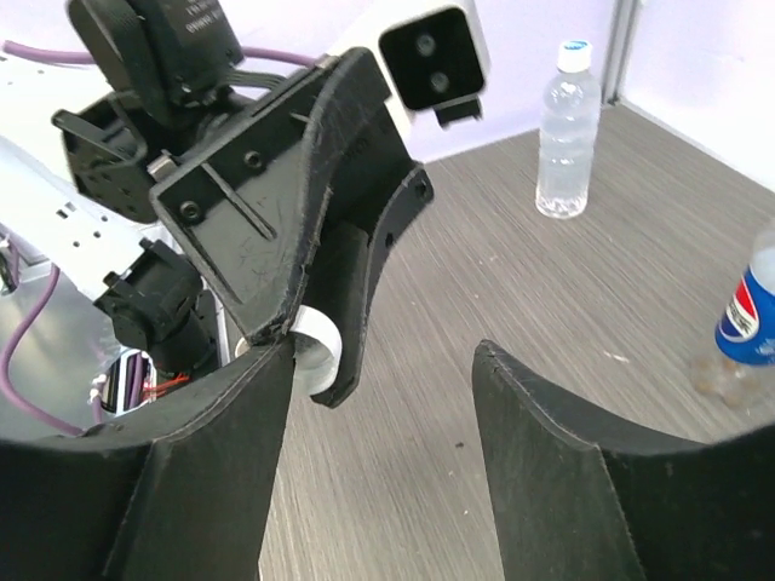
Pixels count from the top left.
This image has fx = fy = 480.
> Perspective aside, which is larger in reality, the bottle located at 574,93 or the white cap located at 574,59?
A: the white cap B: the bottle
B
> pick left or right: which way must the bottle move to be horizontally centred in the image?
A: right B: left
B
> To get the white cap located at 574,59 to the horizontal middle of the wrist-camera image, which way does it need to be moved sideways?
A: right B: left
B
